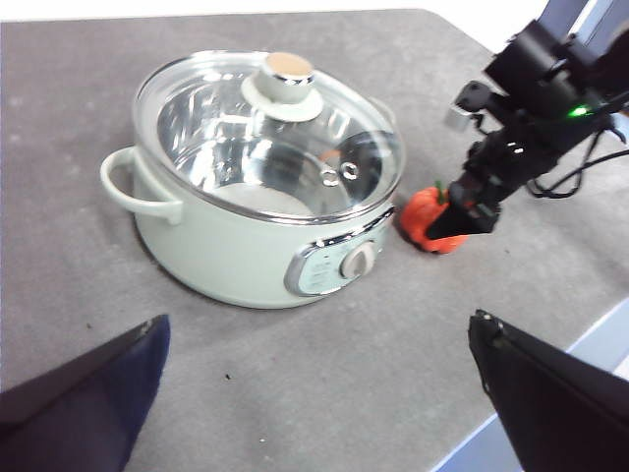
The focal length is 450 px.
(1) Give me the range from the camera to pixel (x=378, y=425).
Solution: I'd estimate 0.386 meters.
(2) Give me the range from the camera to pixel (x=308, y=283).
Solution: I'd estimate 0.377 meters.
(3) Give me the range from the camera to pixel (x=505, y=271).
Solution: I'd estimate 0.558 meters.
(4) Give me the range from the camera to pixel (x=566, y=132).
Solution: I'd estimate 0.386 meters.
(5) Give me the range from the camera to pixel (x=387, y=221).
Solution: I'd estimate 0.401 meters.
(6) Give me the range from the camera to pixel (x=547, y=217).
Solution: I'd estimate 0.658 meters.
